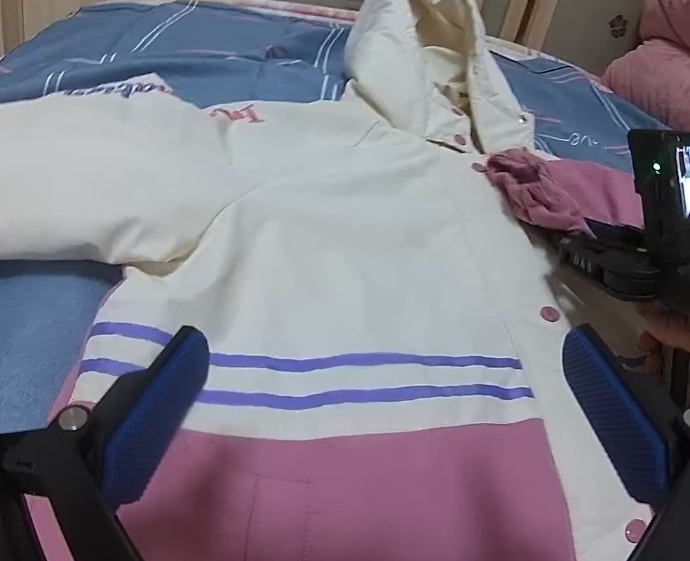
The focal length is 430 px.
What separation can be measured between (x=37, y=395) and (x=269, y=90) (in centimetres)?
37.7

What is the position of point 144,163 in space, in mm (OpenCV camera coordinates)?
(-130, -70, 249)

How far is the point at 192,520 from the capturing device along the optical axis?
0.488ft

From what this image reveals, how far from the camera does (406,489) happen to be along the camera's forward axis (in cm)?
17.5

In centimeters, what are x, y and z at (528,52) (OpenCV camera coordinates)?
(48.0, -58.8, 94.2)

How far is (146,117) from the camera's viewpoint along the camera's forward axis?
287mm

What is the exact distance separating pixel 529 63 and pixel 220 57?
0.751m

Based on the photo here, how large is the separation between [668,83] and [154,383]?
1112 millimetres

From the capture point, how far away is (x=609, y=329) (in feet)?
0.929

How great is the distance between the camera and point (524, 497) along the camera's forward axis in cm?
18.3

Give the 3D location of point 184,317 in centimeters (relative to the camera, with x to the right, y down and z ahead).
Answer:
(-8.1, 2.1, 20.8)

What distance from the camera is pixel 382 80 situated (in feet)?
1.383

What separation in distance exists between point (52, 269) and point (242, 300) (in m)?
0.127

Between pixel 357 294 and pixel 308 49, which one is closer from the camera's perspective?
pixel 357 294

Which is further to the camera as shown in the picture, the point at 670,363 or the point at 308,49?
the point at 308,49

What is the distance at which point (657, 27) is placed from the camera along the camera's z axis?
2.556 ft

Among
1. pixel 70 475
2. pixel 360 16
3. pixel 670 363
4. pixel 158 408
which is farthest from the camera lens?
pixel 360 16

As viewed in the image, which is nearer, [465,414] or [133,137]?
[465,414]

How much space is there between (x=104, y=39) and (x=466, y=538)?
0.740 m

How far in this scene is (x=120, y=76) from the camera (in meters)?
0.392

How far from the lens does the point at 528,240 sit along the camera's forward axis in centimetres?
35.0

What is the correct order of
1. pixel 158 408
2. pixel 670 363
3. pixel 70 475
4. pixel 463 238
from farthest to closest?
pixel 463 238 → pixel 670 363 → pixel 158 408 → pixel 70 475

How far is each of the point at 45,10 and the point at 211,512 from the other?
55.00 inches
